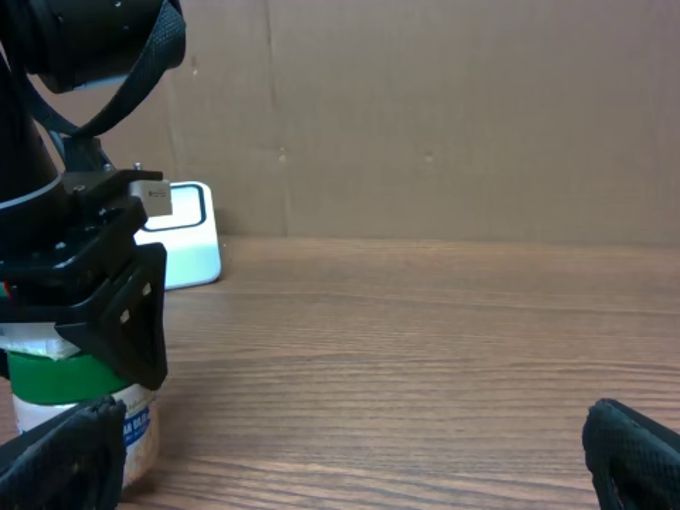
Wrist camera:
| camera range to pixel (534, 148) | 55.8cm |
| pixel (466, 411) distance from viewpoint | 34.1cm |
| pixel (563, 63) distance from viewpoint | 51.1cm |
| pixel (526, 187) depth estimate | 58.2cm |
